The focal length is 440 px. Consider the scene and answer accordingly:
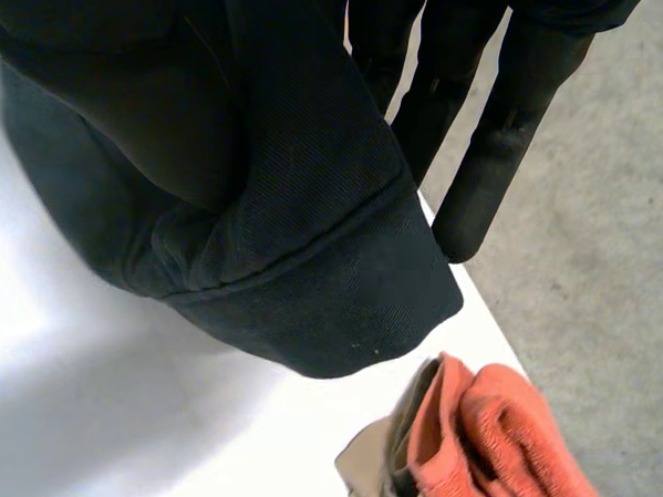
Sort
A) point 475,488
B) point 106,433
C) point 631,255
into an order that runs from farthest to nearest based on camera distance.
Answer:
1. point 631,255
2. point 475,488
3. point 106,433

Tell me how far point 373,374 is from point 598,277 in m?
0.401

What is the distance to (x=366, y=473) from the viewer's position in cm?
32.9

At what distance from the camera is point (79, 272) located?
0.264m

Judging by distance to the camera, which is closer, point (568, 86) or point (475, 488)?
point (475, 488)

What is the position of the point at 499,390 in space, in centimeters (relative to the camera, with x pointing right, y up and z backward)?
(14.2, -12.0, -37.2)

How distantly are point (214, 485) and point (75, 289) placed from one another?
145 mm

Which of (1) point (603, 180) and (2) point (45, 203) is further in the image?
(1) point (603, 180)

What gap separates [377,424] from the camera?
38.2 cm

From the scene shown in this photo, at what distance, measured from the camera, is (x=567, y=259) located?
640 millimetres

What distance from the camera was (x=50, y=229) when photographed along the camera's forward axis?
0.263 meters

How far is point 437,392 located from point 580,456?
46.5 centimetres

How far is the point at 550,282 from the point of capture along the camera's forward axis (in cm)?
65.7

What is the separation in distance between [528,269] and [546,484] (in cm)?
44.6

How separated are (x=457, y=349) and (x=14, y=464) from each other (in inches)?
19.02

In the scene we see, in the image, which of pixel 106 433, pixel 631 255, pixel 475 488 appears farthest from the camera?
pixel 631 255

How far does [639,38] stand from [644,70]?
4.0 centimetres

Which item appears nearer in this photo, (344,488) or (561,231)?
(344,488)

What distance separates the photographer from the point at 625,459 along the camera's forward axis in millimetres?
642

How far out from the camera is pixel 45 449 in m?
0.210

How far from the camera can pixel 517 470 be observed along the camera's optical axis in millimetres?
280

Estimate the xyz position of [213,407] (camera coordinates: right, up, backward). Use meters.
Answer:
(-0.078, -0.105, -0.285)

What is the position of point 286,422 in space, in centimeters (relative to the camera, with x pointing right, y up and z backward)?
(-3.4, -12.9, -32.2)
